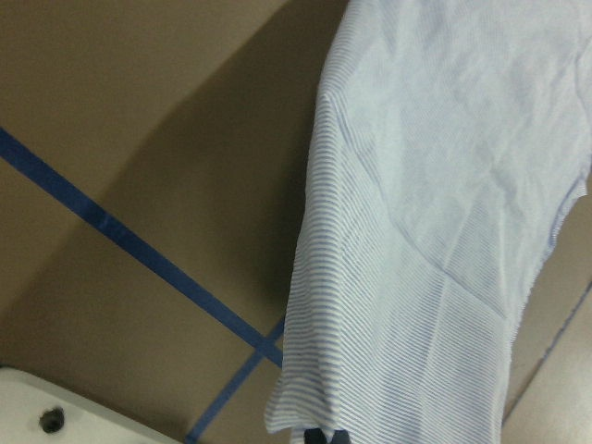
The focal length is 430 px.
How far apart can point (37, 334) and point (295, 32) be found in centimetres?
20.6

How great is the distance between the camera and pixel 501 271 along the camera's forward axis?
1.185ft

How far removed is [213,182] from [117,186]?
49mm

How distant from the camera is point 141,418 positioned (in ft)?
0.816

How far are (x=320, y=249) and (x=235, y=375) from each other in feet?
0.447

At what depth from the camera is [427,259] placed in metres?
0.300

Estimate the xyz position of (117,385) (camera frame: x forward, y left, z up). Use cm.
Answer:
(23.7, 9.9, -8.9)

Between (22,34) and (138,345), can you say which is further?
(138,345)

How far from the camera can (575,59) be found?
0.393m

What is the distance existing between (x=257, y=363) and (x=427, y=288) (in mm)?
128

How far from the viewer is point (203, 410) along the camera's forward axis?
10.69 inches

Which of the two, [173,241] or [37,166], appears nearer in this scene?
[37,166]

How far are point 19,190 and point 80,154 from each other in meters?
0.030

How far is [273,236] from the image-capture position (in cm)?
26.3

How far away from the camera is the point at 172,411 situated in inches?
10.24

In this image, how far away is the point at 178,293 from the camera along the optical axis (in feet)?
0.796

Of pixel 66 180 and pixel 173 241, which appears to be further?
pixel 173 241

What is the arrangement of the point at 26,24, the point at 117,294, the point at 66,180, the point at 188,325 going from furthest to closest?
the point at 188,325 > the point at 117,294 > the point at 66,180 > the point at 26,24

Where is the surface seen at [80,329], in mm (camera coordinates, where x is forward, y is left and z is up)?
(219, 110, -54)

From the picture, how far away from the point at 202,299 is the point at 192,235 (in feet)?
0.132

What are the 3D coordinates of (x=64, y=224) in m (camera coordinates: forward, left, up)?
(0.203, 0.110, 0.000)

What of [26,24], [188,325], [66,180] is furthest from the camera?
[188,325]

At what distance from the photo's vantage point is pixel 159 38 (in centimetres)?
20.5
